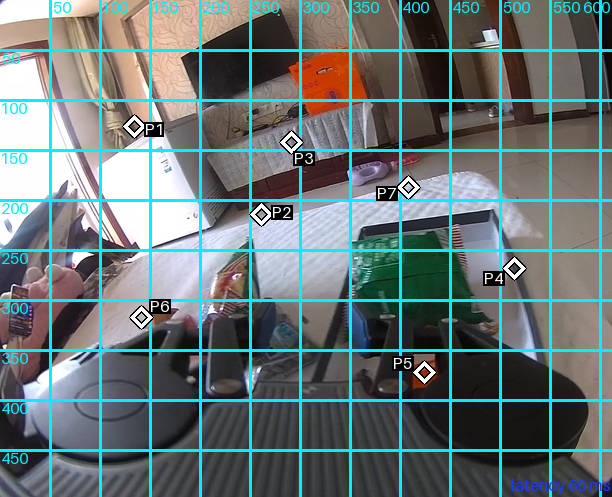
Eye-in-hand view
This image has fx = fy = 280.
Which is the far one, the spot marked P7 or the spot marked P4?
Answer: the spot marked P7
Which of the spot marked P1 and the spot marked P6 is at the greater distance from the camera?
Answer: the spot marked P1
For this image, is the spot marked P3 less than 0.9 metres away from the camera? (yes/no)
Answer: no
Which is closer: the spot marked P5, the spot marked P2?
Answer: the spot marked P5
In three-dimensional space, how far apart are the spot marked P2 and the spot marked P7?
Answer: 1.555 metres
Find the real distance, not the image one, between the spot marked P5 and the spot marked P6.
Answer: 0.471 metres
